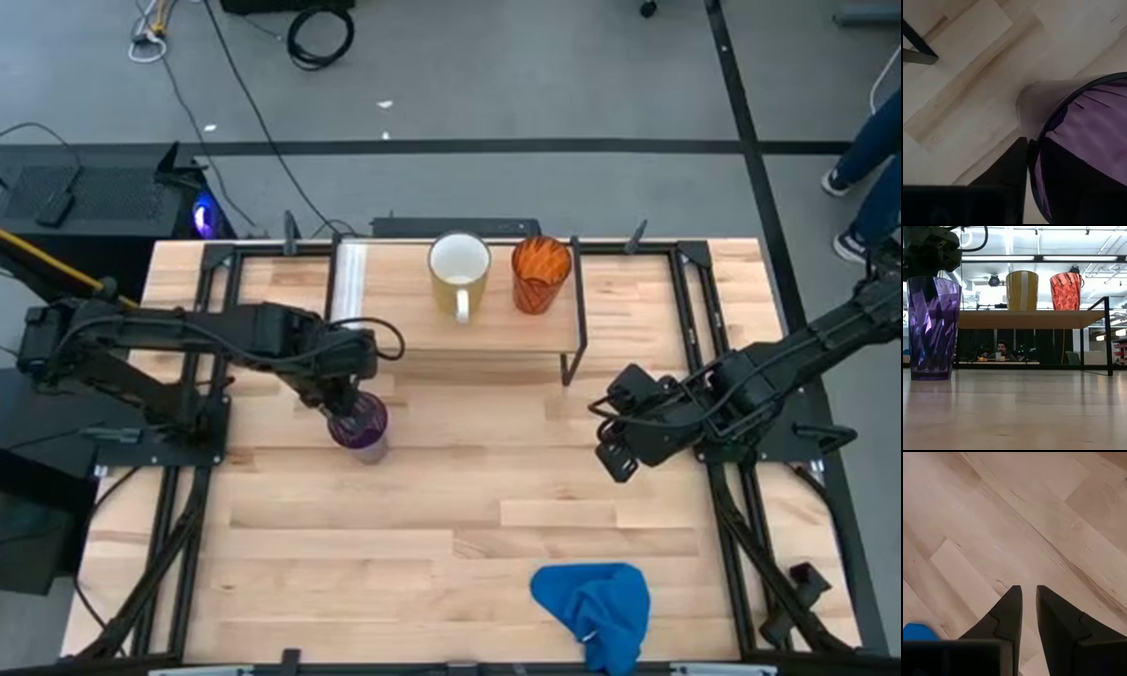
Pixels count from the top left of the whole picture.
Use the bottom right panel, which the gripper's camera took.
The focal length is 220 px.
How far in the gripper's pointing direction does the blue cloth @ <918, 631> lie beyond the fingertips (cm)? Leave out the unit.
14.9
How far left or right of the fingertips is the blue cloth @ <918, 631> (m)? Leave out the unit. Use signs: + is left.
0.140
